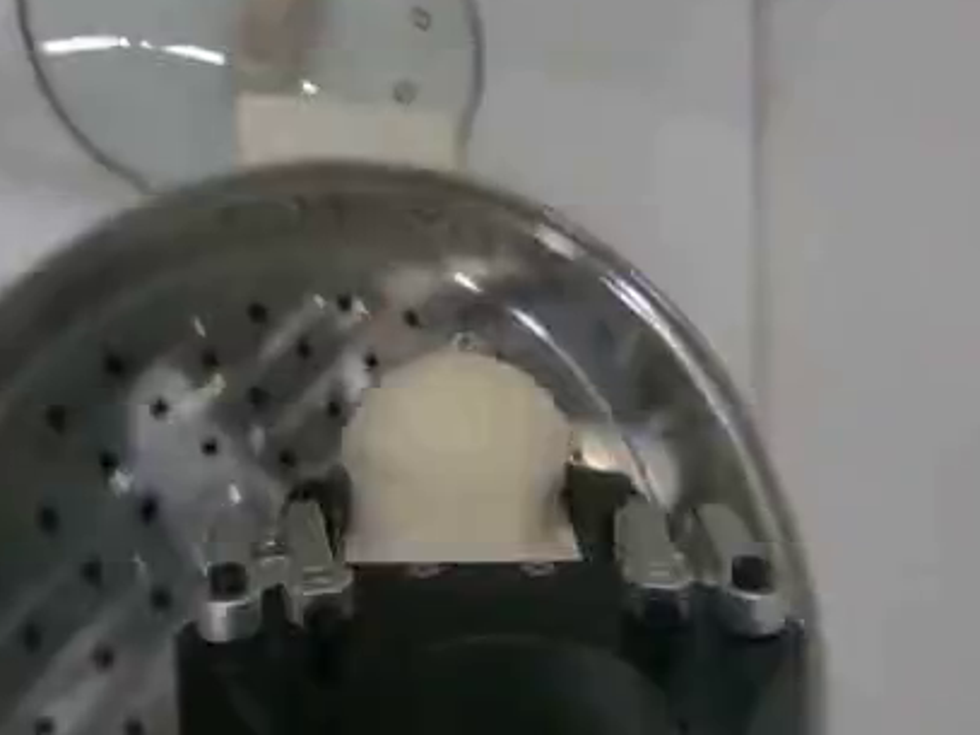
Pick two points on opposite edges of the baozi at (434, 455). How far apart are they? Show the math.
True span ~ 6.0 cm
Opposite edges: (343, 455), (569, 455)
Span in pixels = 569 - 343 = 226 px
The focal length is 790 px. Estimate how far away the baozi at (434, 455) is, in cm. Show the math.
Distance from the camera = focal length * true span / span in pixels = 790 * 6.0 / 226 = 21.0 cm
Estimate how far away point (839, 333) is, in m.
0.504
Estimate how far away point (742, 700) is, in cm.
11.3
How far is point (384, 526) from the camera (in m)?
0.195
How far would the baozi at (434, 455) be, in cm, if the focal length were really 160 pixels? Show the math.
Distance from the camera = focal length * true span / span in pixels = 160 * 6.0 / 226 = 4.2 cm
